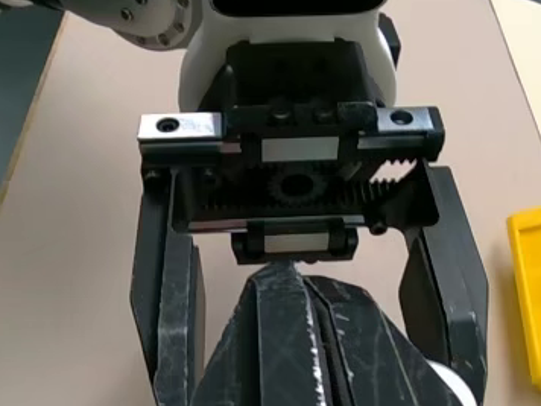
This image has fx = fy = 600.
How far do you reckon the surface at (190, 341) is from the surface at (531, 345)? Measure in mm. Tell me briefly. Roughly 258 mm in a straight line.
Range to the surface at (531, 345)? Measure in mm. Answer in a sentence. It's roughly 319 mm from the lens.
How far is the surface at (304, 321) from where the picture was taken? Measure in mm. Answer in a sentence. The depth is 72 mm.
